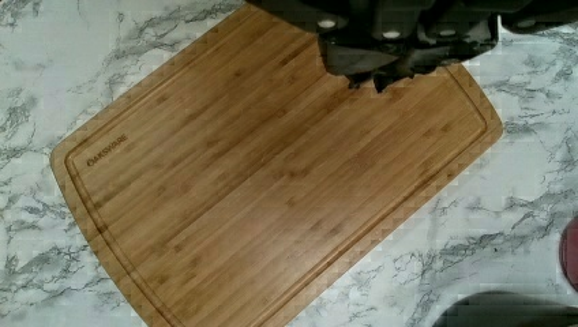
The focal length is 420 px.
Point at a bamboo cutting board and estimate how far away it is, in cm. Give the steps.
Location: (273, 184)
Edge pixels: (189, 45), (356, 262)
Span in pixels = √((356 − 189)² + (262 − 45)²) = 274 px
True span ≈ 29.7 cm
Depth = focal length × true span / span in pixels = 420 × 29.7 / 274 = 45.5 cm
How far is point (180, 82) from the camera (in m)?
0.463
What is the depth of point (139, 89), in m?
0.467
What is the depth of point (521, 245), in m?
0.439
